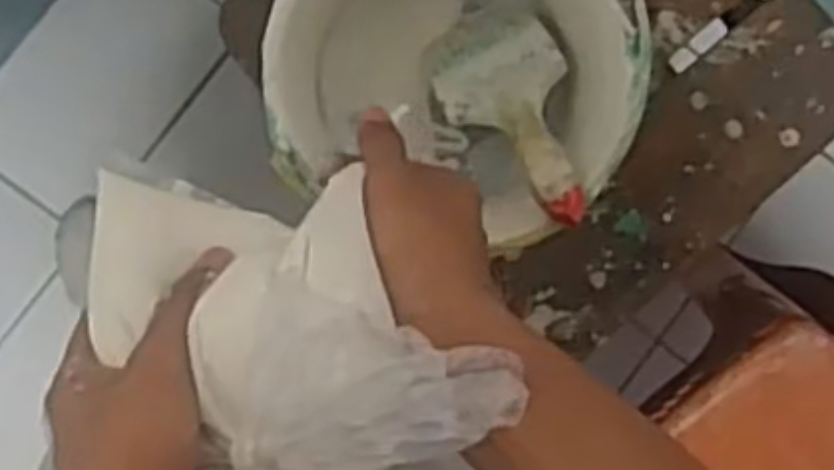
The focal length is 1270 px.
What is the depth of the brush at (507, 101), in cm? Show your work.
Opposite edges: (428, 59), (589, 205)
True size across the line of sight ≈ 11.4 cm
Size in the image = sqrt((589 - 428)^2 + (205 - 59)^2) = 217 px
Depth = focal length * true size / size in the image = 1270 * 11.4 / 217 = 66.7 cm
